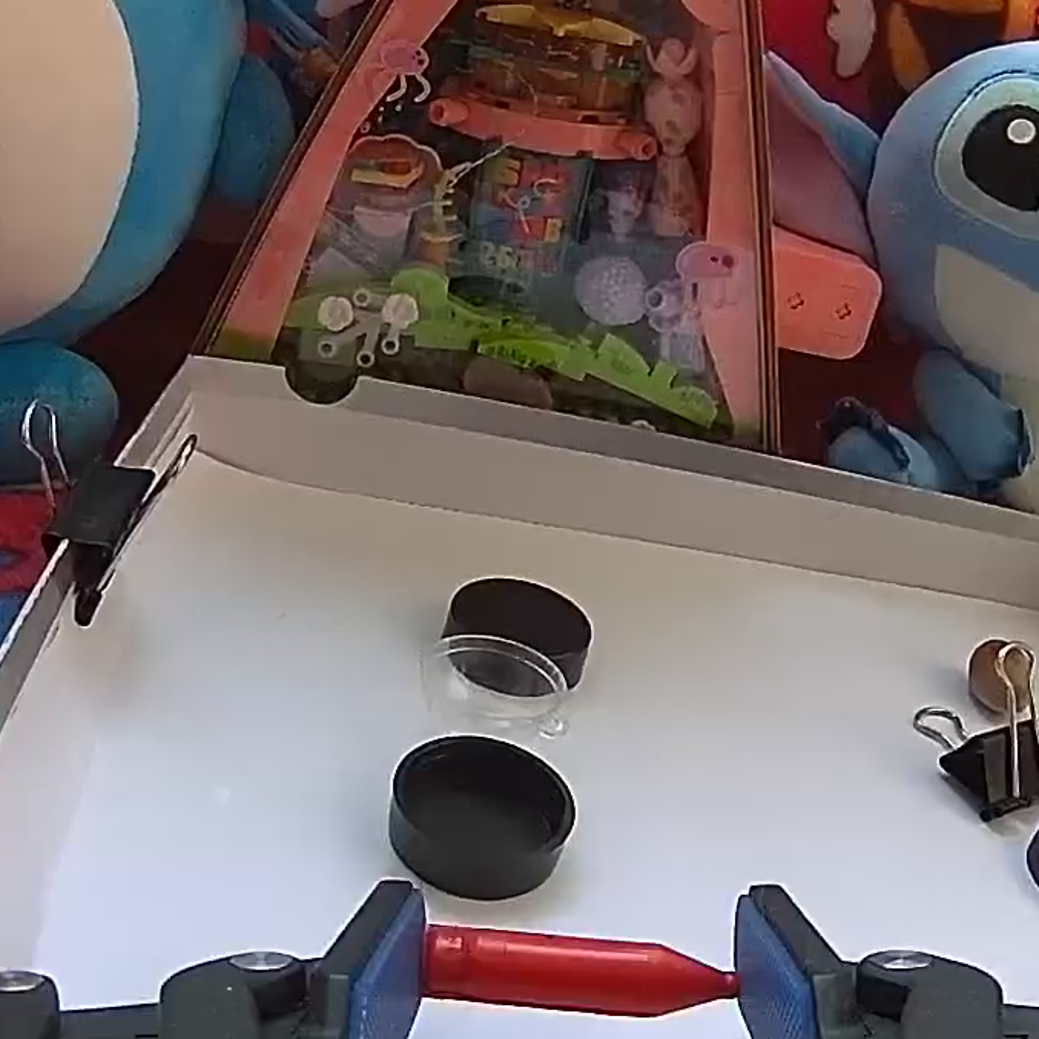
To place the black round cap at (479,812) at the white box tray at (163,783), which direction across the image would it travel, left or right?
left
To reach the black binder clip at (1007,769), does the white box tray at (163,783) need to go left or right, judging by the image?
right
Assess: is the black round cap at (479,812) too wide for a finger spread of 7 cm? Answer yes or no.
no
